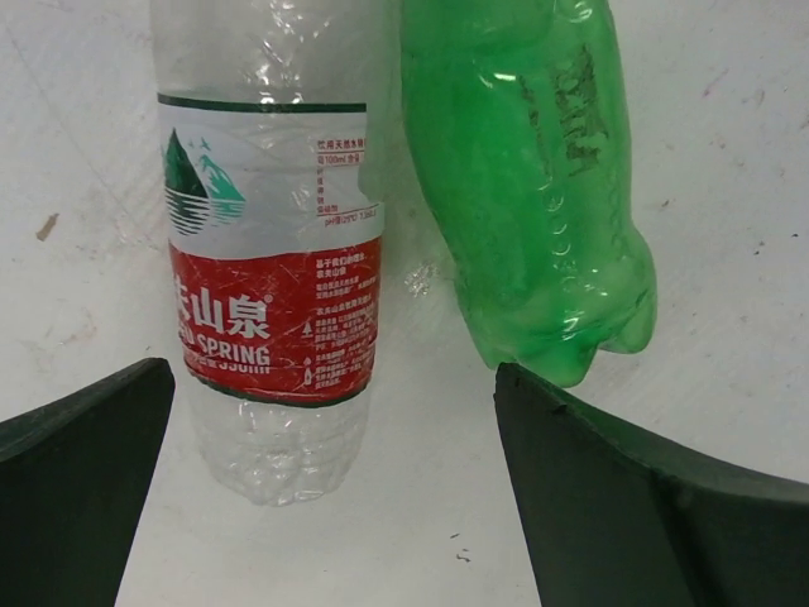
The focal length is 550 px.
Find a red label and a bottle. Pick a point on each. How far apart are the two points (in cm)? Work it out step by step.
Red label: pixel (277, 312), depth ≈ 14.8 cm
Bottle: pixel (512, 62), depth ≈ 13.0 cm
Offset across the image ≈ 8.4 cm
Depth offset = 14.8 - 13.0 = 1.8 cm
Straight-line distance = √(offset across the image² + depth offset²) = √(8.4² + 1.8²) = 8.6 cm
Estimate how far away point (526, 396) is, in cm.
12.3
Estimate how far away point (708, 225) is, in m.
0.208
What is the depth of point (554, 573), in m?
0.106
